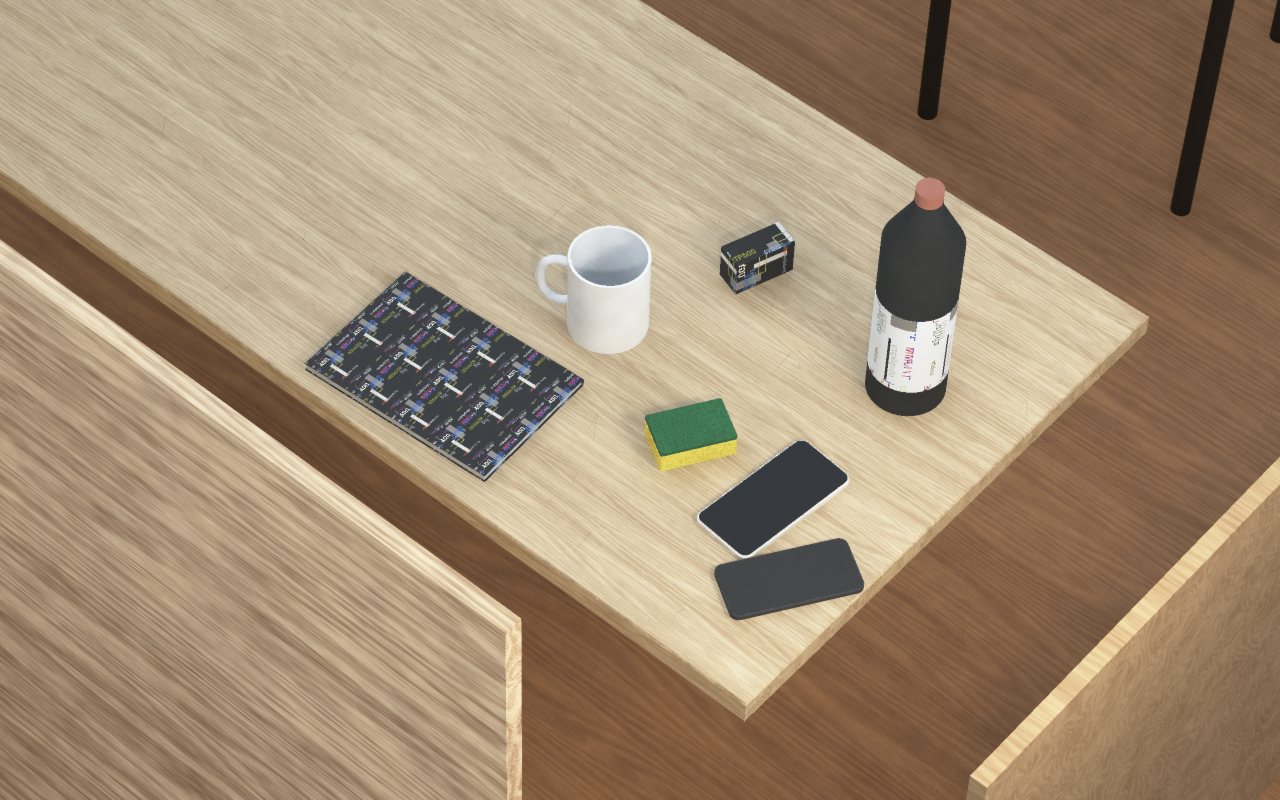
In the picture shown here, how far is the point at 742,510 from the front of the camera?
370.6 cm

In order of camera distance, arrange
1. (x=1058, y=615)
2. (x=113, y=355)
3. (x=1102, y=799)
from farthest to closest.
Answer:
(x=1058, y=615), (x=1102, y=799), (x=113, y=355)

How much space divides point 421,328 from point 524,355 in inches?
4.66

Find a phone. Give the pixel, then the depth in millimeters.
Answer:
(773, 500), 3715 millimeters

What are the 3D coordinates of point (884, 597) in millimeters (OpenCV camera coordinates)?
(305, 246, 4415)

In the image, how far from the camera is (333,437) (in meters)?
4.558

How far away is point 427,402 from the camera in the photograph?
3.786 m

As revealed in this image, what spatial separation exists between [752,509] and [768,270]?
32.7cm

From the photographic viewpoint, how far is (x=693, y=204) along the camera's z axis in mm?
3992

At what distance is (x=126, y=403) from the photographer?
3225 mm

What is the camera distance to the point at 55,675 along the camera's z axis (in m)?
3.767

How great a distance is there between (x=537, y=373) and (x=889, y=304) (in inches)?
15.70

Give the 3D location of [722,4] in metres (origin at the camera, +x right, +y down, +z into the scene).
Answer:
(0.118, -0.567, 5.080)

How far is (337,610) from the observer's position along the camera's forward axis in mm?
3182

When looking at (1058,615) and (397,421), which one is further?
(1058,615)

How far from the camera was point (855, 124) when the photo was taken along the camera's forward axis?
4934mm

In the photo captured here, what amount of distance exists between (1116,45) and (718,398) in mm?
1493

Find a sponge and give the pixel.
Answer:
(690, 434)

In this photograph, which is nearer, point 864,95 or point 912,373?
point 912,373
